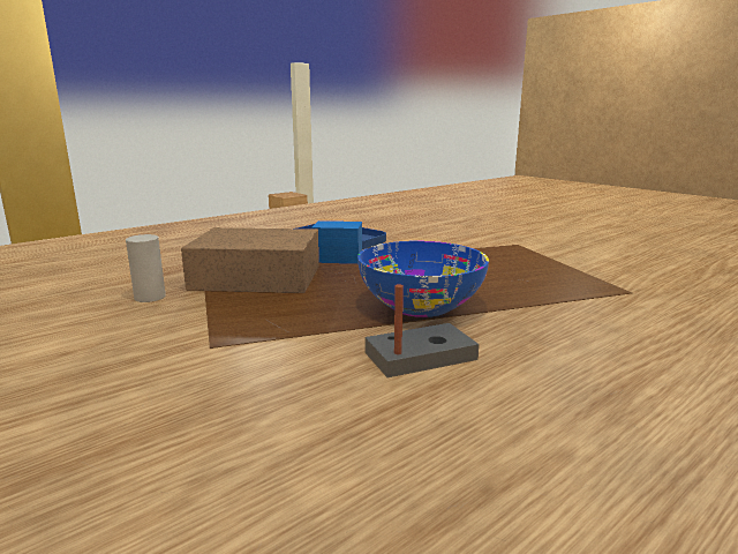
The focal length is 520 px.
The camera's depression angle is 18 degrees.
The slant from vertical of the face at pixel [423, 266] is 32 degrees.
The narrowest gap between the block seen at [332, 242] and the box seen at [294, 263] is 0.8 in.
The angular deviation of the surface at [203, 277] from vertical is 0 degrees.
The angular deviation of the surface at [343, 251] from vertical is 0 degrees.
